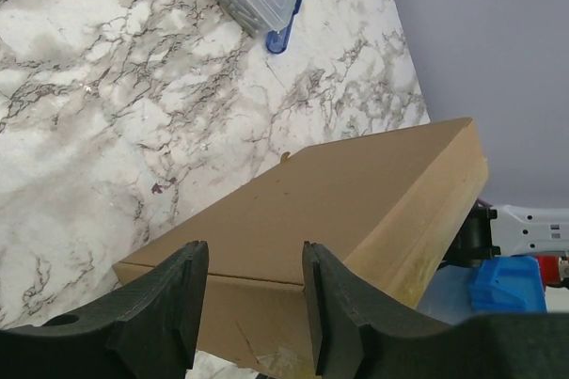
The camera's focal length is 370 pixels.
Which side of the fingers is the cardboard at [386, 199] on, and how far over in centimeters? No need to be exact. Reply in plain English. Close to 7 cm right.
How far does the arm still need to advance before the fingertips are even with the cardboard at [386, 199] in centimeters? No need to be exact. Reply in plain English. Roughly 6 cm.
